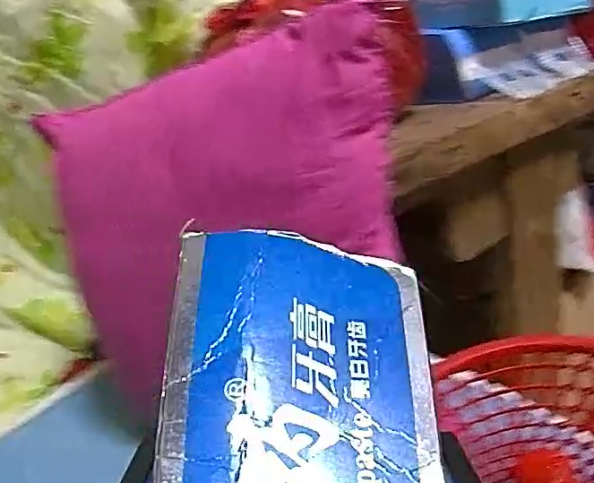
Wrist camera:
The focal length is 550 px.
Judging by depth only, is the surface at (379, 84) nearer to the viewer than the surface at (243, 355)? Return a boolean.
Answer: False
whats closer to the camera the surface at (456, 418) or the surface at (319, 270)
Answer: The surface at (319, 270)
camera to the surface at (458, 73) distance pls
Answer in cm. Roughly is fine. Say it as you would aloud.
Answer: Fifty-five centimetres
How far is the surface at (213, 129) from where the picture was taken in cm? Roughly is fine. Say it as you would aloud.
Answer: Thirty-eight centimetres
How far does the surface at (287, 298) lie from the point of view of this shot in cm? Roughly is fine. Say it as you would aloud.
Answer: Eleven centimetres
